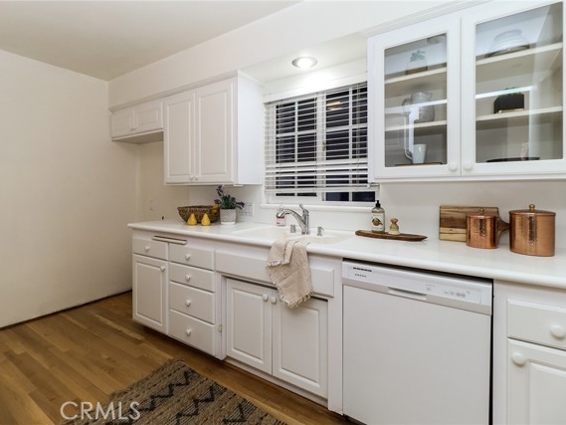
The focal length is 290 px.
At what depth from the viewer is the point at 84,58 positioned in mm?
2677

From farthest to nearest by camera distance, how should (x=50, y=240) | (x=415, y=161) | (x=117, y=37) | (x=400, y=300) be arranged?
1. (x=50, y=240)
2. (x=117, y=37)
3. (x=415, y=161)
4. (x=400, y=300)

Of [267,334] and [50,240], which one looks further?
[50,240]

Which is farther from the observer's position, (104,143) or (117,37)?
(104,143)

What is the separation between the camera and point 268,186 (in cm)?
258

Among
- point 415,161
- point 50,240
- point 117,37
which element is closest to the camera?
point 415,161

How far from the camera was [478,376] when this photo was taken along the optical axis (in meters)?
1.17

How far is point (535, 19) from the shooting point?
1.33 meters

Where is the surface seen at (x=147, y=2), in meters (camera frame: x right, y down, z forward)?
(-0.91, -1.41, 1.91)

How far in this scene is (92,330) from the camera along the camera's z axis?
2.54 m

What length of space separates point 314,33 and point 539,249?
1.70m

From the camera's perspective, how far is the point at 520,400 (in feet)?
3.66

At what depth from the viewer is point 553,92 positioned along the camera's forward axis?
130 centimetres

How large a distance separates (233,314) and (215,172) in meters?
1.14

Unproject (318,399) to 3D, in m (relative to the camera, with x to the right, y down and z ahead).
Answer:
(0.20, 1.08, 1.66)

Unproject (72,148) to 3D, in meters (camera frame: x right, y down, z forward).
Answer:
(-2.23, -0.67, 2.99)

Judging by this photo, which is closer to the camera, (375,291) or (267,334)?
(375,291)

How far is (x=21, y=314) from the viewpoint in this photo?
268 centimetres

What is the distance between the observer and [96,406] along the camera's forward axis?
1643mm

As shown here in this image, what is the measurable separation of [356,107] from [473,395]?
5.92 ft

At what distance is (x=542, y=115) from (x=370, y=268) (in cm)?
104

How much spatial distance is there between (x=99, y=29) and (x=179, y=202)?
1697mm

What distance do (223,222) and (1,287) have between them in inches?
83.9
